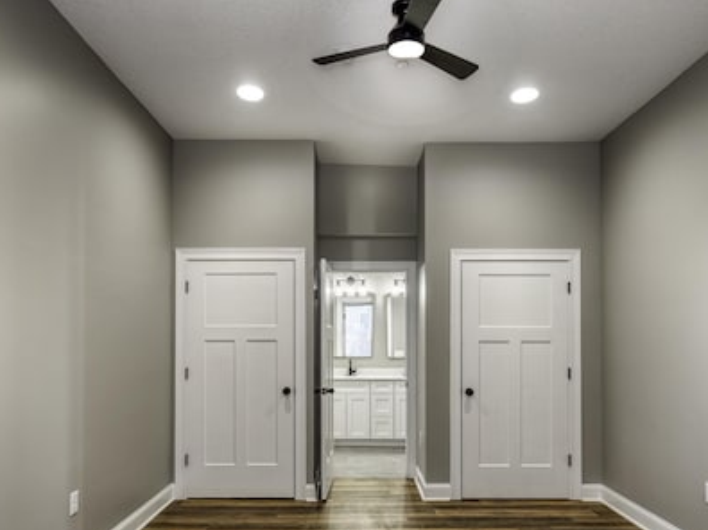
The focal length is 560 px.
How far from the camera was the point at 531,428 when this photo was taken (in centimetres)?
426

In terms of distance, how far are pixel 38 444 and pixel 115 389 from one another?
818 mm

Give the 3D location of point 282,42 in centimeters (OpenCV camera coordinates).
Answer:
(-38, -116, 303)

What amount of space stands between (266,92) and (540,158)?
2218 mm

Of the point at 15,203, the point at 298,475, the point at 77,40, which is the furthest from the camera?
the point at 298,475

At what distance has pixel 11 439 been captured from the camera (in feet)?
7.39

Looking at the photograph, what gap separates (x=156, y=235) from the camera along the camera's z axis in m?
4.04

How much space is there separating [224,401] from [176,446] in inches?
19.5

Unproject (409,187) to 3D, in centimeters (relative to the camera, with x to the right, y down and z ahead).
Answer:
(49, -68, 504)

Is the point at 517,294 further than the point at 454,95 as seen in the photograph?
Yes

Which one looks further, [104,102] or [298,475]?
[298,475]

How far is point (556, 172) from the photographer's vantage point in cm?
450

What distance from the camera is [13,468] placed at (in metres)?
2.25

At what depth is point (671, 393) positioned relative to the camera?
3388 millimetres

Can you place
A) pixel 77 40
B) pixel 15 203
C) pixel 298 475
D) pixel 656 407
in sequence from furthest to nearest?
pixel 298 475
pixel 656 407
pixel 77 40
pixel 15 203

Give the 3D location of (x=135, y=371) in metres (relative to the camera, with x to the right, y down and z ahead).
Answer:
(-1.41, 0.69, 3.55)

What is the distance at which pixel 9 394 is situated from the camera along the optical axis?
2.26m

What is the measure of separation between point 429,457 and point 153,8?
134 inches

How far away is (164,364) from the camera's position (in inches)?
161

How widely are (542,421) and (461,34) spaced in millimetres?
2868

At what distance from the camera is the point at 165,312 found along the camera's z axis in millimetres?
4172

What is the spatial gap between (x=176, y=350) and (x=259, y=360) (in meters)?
0.64
